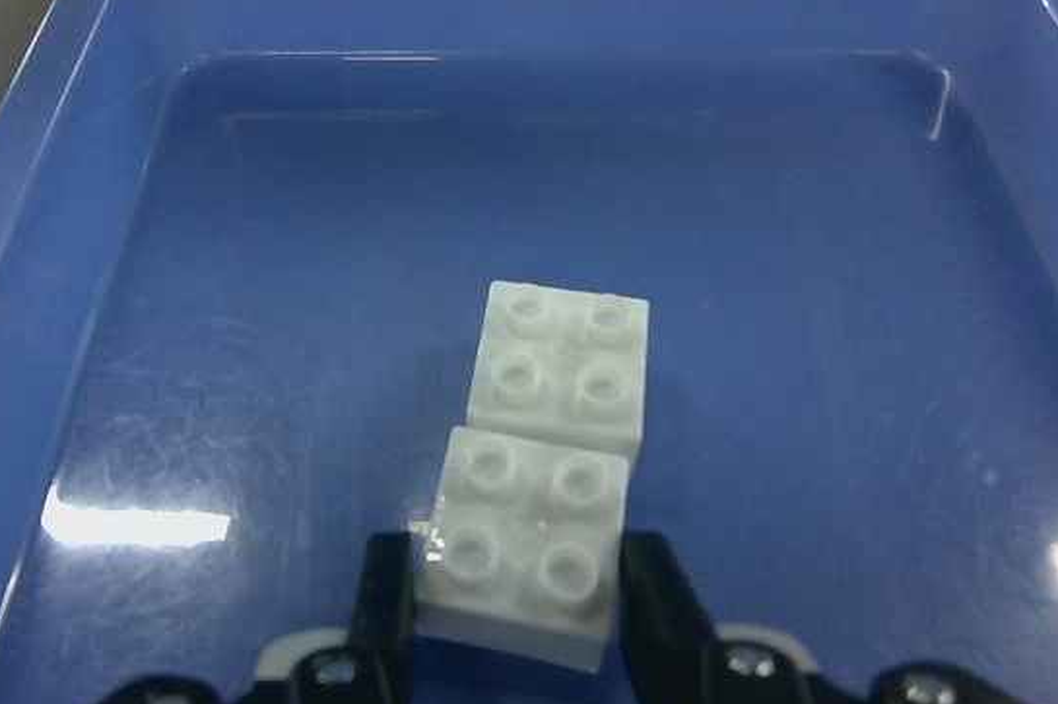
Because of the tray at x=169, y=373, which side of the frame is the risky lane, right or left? left
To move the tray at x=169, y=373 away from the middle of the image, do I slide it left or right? left
